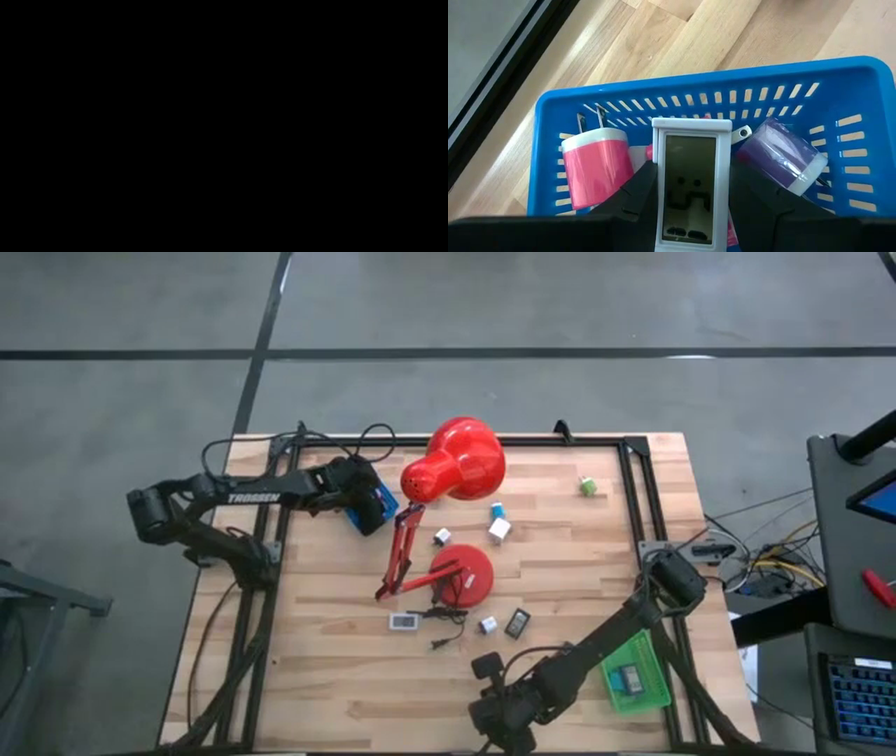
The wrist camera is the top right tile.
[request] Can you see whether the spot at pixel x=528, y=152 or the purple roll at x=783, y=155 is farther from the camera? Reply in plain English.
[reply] The spot at pixel x=528, y=152 is the more distant one.
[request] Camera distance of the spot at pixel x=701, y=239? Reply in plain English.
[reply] It's roughly 3.5 inches from the lens.
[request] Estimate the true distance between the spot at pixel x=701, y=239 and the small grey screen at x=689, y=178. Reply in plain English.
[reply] About 1.0 inches apart.
